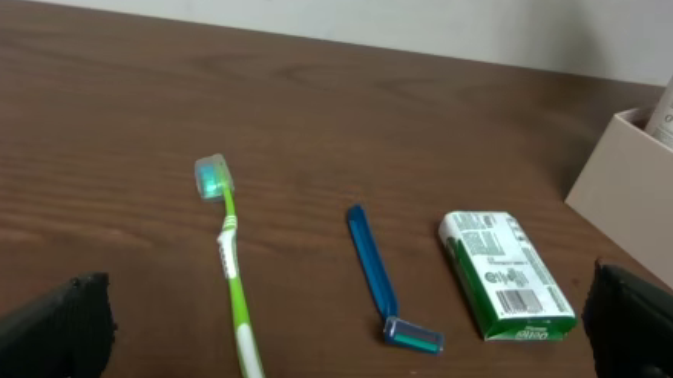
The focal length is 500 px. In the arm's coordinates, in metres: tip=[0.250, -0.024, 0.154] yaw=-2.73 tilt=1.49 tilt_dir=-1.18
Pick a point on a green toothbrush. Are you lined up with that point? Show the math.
Green toothbrush: at (215, 184)
Where the gripper would land if lowered straight down: below the image
Gap right in the image: about -0.052 m
Gap up in the image: about 0.207 m
Image right, in the arm's axes = (cos(yaw), sin(yaw)) = (cos(-2.73), sin(-2.73)) = (-0.916, -0.400)
Image up, in the arm's axes = (-sin(yaw), cos(yaw)) = (0.400, -0.916)
Move = gap right * image right + gap up * image up = -0.052 * (-0.916, -0.400) + 0.207 * (0.400, -0.916) = (0.130, -0.169) m
Goal = tip + move = (0.250, -0.024) + (0.130, -0.169) = (0.380, -0.193) m
Length of the move = sqrt(0.130^2 + (-0.169)^2) = 0.213 m
Lined up (within 0.02 m)? 0.213 >= 0.02, so no
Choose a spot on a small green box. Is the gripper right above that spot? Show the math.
Small green box: at (521, 308)
Where the gripper would land if lowered straight down: below the image
Gap right in the image: about 0.139 m
Gap up in the image: about 0.125 m
Image right, in the arm's axes = (cos(yaw), sin(yaw)) = (cos(-2.73), sin(-2.73)) = (-0.916, -0.400)
Image up, in the arm's axes = (-sin(yaw), cos(yaw)) = (0.400, -0.916)
Move = gap right * image right + gap up * image up = 0.139 * (-0.916, -0.400) + 0.125 * (0.400, -0.916) = (-0.077, -0.170) m
Goal = tip + move = (0.250, -0.024) + (-0.077, -0.170) = (0.173, -0.194) m
Length of the move = sqrt((-0.077)^2 + (-0.170)^2) = 0.187 m
Lined up (within 0.02 m)? 0.187 >= 0.02, so no
